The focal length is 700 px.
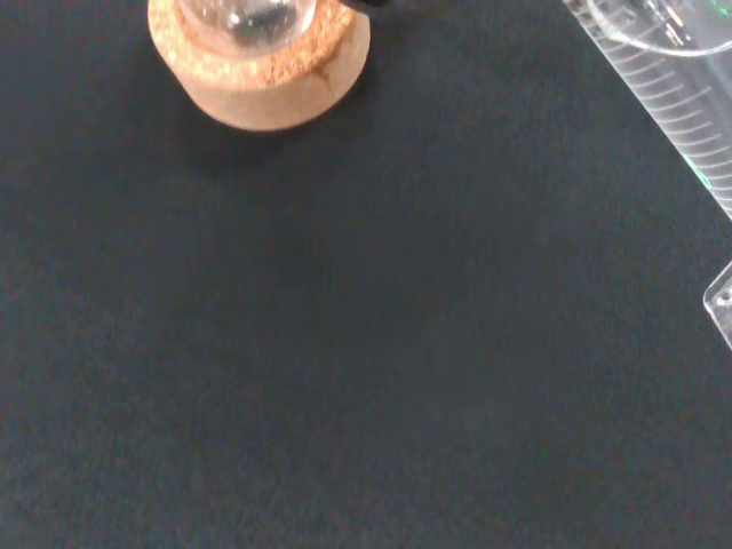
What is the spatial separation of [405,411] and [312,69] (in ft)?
0.402

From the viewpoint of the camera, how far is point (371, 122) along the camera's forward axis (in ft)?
0.868

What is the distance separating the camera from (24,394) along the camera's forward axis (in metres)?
0.248

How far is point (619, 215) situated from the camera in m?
0.243

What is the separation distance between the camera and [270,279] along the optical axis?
250 millimetres

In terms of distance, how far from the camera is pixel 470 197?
0.251 metres

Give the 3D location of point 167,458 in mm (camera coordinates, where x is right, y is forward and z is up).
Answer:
(-68, 236, -61)

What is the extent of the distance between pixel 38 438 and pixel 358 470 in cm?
11.2

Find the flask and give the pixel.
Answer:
[247, 15]

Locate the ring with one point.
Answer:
(268, 80)

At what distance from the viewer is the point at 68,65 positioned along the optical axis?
11.31 inches

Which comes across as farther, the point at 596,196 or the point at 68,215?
the point at 68,215

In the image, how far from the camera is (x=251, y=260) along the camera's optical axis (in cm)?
25.3

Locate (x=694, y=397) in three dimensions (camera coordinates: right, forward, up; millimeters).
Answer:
(103, 223, -39)

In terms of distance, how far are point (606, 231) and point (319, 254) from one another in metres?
0.100

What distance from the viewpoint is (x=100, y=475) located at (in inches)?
9.32

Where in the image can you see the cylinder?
(674, 85)

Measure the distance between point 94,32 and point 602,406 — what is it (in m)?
0.245

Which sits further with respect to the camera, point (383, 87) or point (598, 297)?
point (383, 87)

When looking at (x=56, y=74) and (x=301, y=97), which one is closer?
(x=301, y=97)
